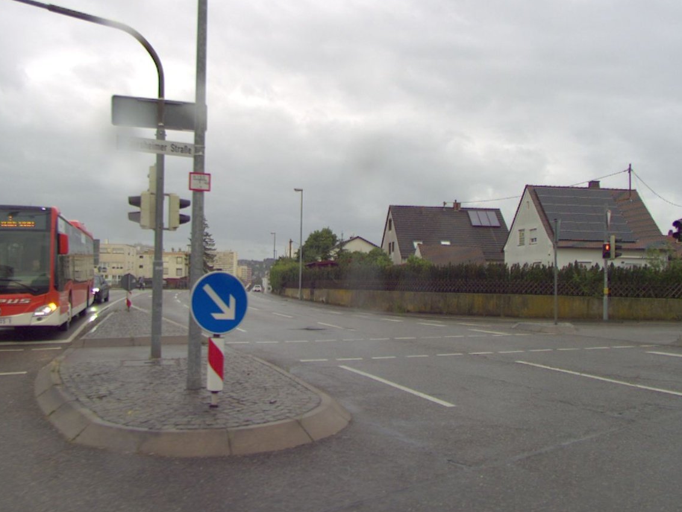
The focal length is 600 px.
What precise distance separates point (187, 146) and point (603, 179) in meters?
50.1

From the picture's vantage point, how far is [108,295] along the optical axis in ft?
107

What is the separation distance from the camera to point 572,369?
9472 millimetres

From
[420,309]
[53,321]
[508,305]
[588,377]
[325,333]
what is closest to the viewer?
[588,377]

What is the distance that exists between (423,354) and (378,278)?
21.0m

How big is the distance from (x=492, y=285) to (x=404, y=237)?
39.4 metres

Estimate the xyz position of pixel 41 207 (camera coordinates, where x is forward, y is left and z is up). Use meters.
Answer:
(12.74, 6.72, 1.07)

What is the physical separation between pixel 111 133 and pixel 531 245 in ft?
153

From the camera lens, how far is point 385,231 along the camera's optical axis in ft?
236

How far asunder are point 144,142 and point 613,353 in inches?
356

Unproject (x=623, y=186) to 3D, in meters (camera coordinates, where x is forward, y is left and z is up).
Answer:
(51.31, -22.38, 5.39)

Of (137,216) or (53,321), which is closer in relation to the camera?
(137,216)

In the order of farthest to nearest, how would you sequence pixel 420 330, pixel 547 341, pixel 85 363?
pixel 420 330 → pixel 547 341 → pixel 85 363

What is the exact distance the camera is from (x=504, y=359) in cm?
1031

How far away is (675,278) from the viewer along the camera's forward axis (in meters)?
24.0

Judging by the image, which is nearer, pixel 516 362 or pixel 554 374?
pixel 554 374

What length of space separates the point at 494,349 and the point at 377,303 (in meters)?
19.4

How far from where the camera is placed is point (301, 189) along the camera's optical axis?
45.1 meters

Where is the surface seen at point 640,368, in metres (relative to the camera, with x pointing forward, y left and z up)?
(9.64, -4.45, -1.63)

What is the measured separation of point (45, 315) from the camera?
41.0 ft

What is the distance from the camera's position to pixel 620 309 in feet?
79.7

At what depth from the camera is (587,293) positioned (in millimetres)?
24771

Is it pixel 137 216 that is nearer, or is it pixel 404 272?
pixel 137 216
